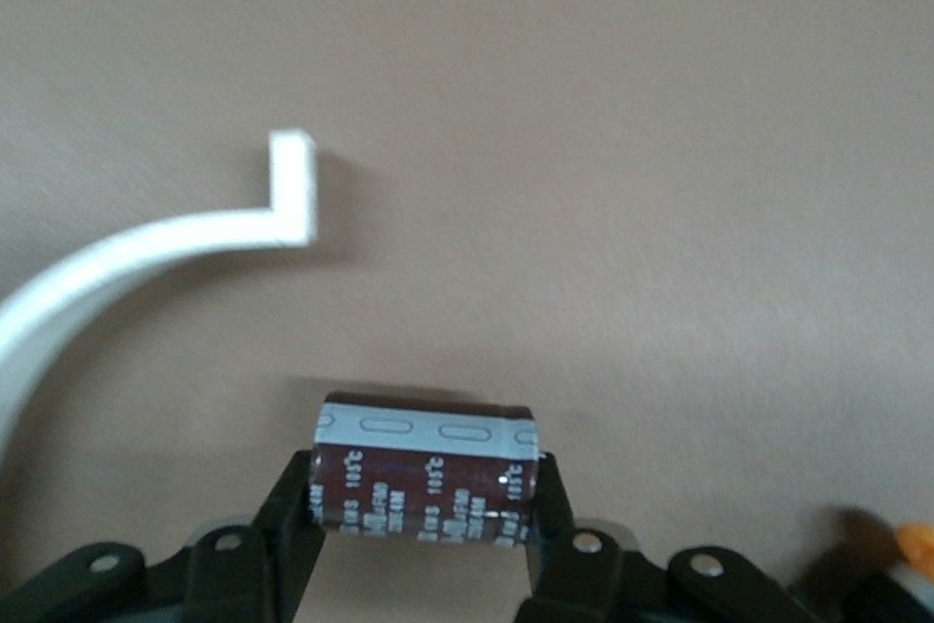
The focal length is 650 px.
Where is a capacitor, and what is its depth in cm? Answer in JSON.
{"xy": [420, 471], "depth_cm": 12.8}
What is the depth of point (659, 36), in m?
0.18
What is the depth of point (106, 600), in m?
0.10
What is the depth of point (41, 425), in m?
0.16
